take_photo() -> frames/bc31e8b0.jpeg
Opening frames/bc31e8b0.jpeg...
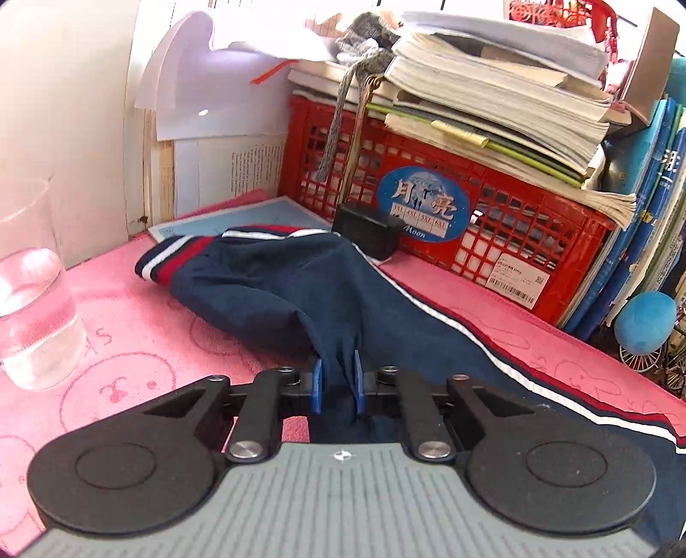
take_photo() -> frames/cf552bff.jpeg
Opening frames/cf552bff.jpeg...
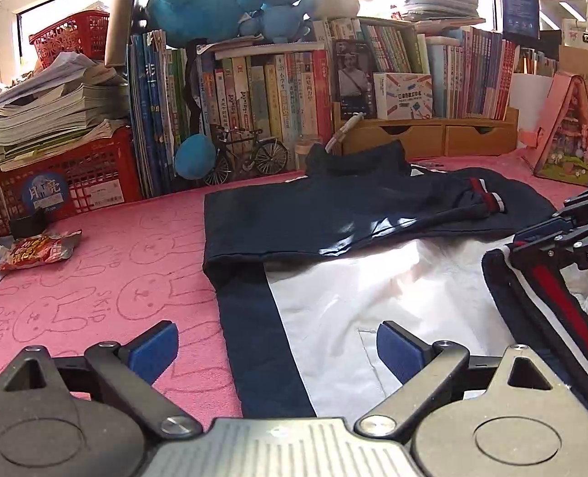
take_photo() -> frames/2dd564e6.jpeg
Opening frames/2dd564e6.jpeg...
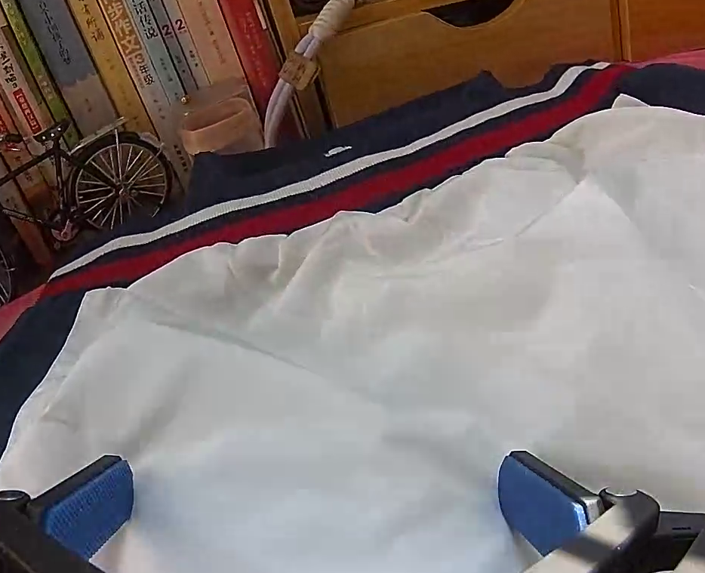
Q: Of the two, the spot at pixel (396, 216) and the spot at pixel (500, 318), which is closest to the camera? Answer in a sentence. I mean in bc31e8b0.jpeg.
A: Comparing how far the spot at pixel (396, 216) and the spot at pixel (500, 318) are from the camera, the nearer is the spot at pixel (500, 318).
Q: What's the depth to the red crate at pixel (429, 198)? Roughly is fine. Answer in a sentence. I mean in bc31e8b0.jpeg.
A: The camera sees the red crate at pixel (429, 198) at a depth of 32 centimetres.
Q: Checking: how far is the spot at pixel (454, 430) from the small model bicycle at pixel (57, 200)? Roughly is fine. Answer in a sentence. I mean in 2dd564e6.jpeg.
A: The distance separating the spot at pixel (454, 430) and the small model bicycle at pixel (57, 200) is roughly 29 centimetres.
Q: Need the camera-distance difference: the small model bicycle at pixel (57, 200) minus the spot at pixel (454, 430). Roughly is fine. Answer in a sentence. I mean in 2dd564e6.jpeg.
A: With the spot at pixel (454, 430) set to zero depth, the small model bicycle at pixel (57, 200) sits at 17 centimetres.
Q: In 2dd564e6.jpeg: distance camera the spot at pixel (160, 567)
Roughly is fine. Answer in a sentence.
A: The distance from the camera to the spot at pixel (160, 567) is 11 centimetres.
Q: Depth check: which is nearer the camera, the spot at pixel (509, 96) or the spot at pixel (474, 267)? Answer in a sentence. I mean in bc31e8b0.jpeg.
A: Of the spot at pixel (509, 96) and the spot at pixel (474, 267), the one in front from the camera's view is the spot at pixel (509, 96).
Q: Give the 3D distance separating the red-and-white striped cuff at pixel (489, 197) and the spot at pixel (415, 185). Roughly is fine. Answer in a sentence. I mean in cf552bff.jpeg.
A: The 3D distance between the red-and-white striped cuff at pixel (489, 197) and the spot at pixel (415, 185) comes to 11 centimetres.
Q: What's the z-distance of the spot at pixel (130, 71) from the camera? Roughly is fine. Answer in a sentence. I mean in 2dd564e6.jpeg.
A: The spot at pixel (130, 71) is at a depth of 32 centimetres.
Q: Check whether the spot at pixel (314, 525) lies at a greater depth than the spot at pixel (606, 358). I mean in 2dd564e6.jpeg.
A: nope
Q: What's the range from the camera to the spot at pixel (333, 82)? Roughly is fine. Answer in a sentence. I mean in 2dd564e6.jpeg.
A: Looking through the camera, the spot at pixel (333, 82) is about 32 centimetres away.
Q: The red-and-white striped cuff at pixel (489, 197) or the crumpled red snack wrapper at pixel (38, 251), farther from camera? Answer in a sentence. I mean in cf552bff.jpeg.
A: In terms of distance to the camera, between the red-and-white striped cuff at pixel (489, 197) and the crumpled red snack wrapper at pixel (38, 251) the larger belongs to the red-and-white striped cuff.
